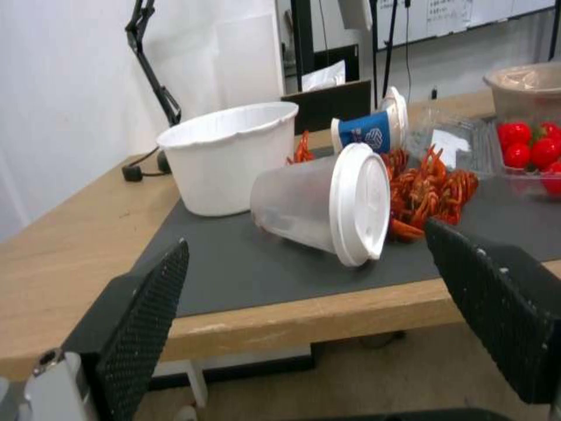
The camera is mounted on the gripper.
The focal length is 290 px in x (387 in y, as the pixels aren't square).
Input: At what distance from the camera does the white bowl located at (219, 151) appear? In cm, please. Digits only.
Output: 37.1
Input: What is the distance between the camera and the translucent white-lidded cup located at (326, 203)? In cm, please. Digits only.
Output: 25.0
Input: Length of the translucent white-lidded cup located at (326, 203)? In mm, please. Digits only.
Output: 133
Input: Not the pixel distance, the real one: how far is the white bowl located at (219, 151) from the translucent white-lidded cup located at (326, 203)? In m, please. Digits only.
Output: 0.179
